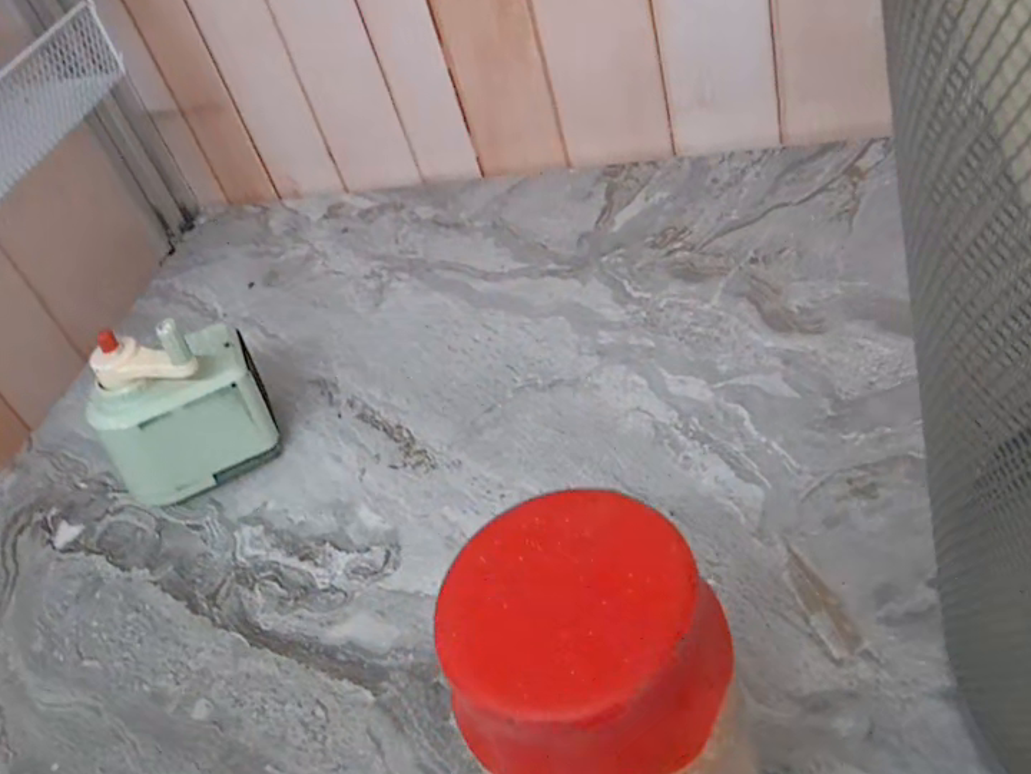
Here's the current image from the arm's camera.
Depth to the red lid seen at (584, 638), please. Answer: 22.3 centimeters
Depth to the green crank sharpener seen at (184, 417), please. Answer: 49.3 centimeters
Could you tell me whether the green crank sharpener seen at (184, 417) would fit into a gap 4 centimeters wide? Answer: no
